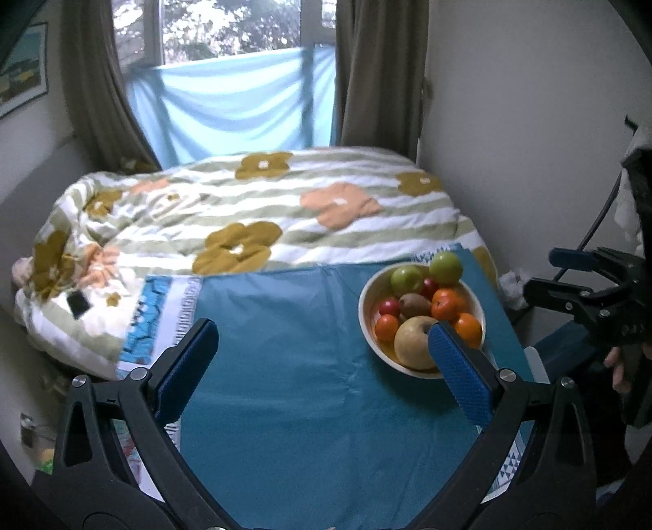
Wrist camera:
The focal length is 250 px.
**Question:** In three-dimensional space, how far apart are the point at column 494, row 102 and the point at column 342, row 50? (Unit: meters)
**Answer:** 0.819m

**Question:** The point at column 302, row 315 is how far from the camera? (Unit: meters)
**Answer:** 0.364m

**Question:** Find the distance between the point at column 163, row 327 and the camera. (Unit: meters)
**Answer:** 0.328m

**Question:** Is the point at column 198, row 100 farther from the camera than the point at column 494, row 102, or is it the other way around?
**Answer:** the point at column 198, row 100

